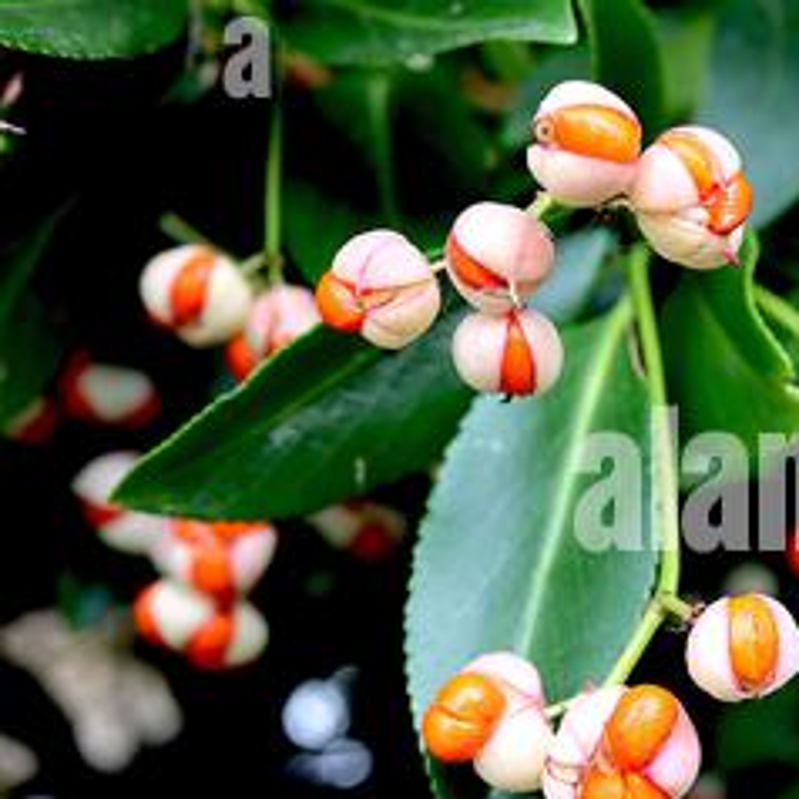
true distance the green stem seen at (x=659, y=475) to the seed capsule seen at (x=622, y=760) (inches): 1
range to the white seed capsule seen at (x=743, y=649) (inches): 8
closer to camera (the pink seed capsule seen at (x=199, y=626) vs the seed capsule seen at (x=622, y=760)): seed capsule
